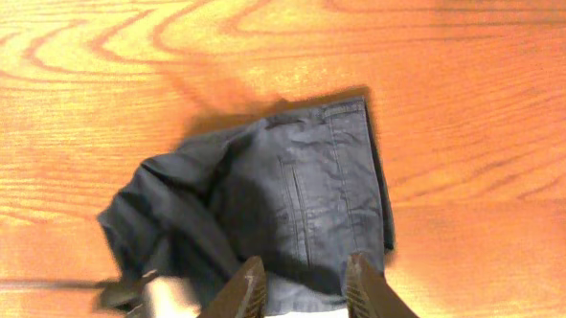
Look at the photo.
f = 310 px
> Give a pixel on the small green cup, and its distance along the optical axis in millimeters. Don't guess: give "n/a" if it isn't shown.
n/a
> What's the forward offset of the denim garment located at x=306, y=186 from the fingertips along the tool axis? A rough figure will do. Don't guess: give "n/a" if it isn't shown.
277 millimeters
